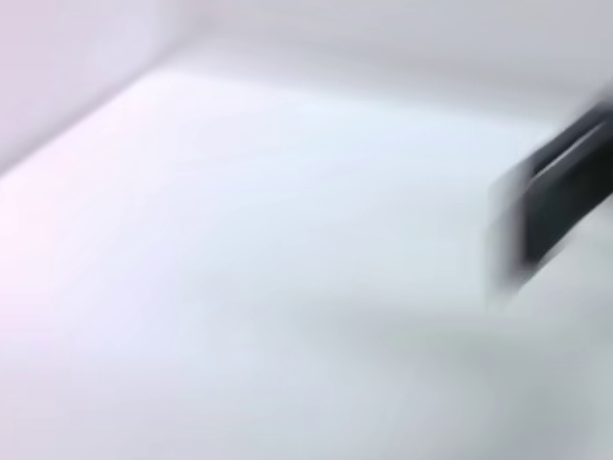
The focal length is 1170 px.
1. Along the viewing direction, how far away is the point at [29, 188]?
0.674 m.
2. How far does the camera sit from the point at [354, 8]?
0.818 m.
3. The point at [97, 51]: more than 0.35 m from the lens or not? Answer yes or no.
Yes.
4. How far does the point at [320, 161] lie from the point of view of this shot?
0.734 m.
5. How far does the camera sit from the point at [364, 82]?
0.834 m.
